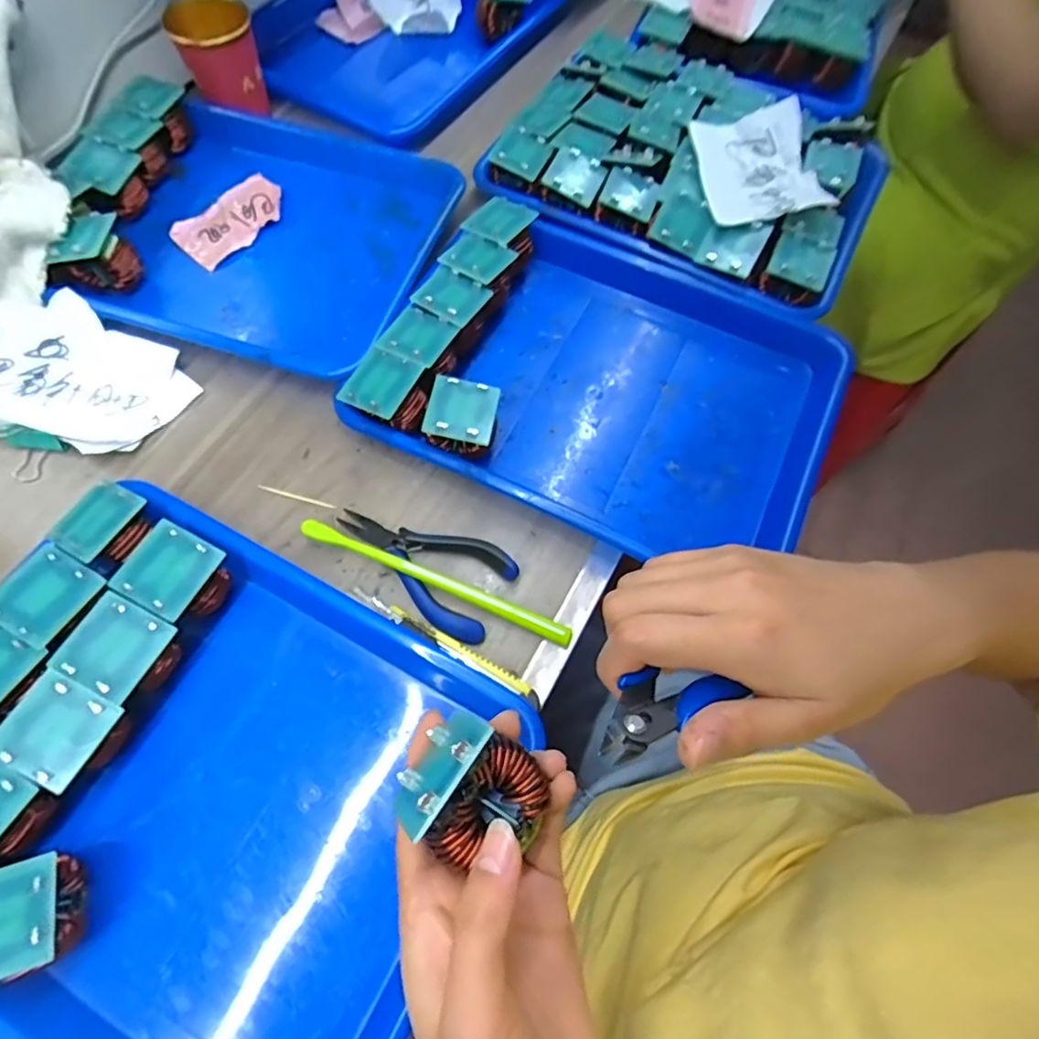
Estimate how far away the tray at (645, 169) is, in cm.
51.1
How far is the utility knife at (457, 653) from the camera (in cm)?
36.0
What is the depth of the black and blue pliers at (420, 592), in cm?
38.2
